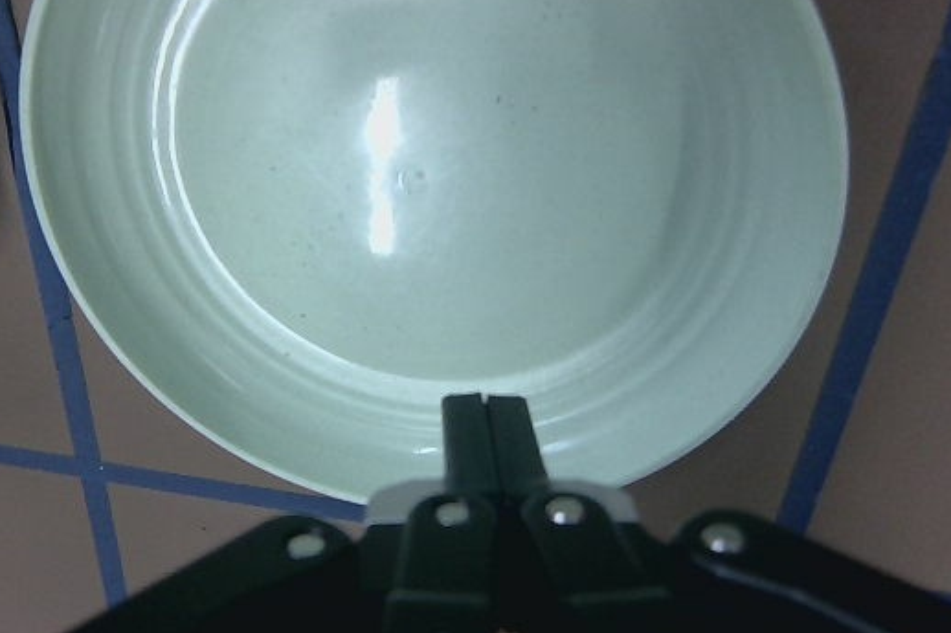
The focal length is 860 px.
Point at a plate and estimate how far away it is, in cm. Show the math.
Pixel: (421, 101)
Edges: (24, 149), (845, 149)
Size in the image = 845 - 24 = 821 px
True size ≈ 19.2 cm
Depth = focal length · true size / size in the image = 860 · 19.2 / 821 = 20.1 cm
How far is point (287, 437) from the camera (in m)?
0.26
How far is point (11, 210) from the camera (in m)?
0.26
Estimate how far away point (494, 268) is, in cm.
23.5
